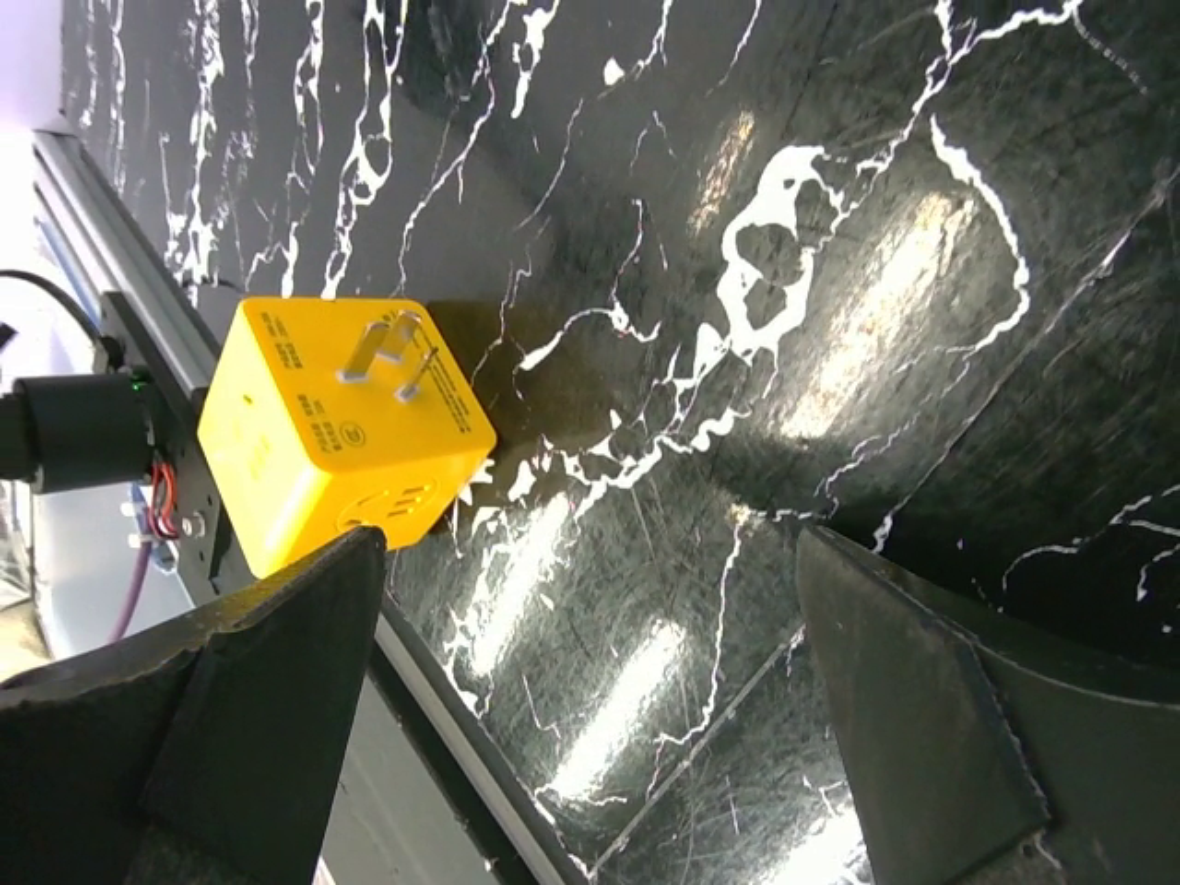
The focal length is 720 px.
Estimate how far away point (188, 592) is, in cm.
43.2
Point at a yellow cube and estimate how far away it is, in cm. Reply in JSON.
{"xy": [345, 423], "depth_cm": 18.9}
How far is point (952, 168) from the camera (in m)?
0.12
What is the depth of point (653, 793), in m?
0.19
